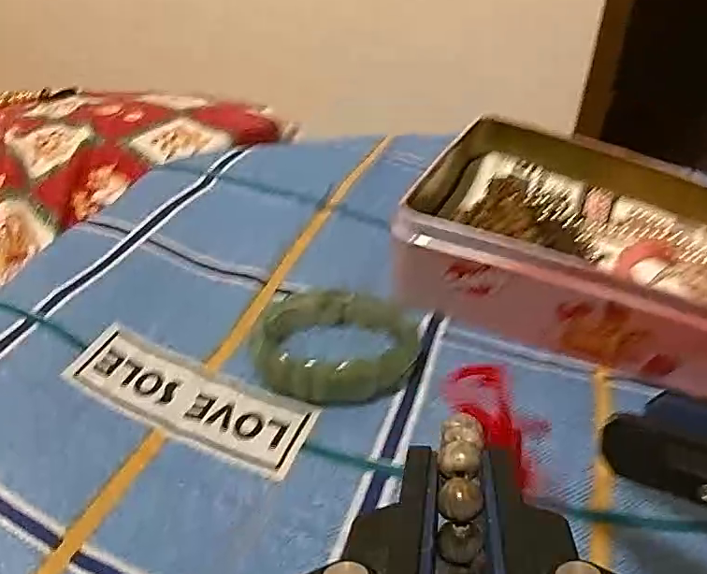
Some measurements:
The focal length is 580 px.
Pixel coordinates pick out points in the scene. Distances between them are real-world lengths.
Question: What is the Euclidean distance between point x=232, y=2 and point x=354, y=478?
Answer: I get 135.8 centimeters.

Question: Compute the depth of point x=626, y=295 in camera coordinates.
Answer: I'd say 21.3 centimeters.

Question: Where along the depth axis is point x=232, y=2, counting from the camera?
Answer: Somewhere near 126.9 centimeters.

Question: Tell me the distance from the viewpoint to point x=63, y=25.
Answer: The depth is 136.8 centimeters.

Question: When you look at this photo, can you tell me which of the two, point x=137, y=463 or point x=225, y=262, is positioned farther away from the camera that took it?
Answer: Point x=225, y=262 sits farther back.

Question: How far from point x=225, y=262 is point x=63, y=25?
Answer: roughly 153.1 centimeters

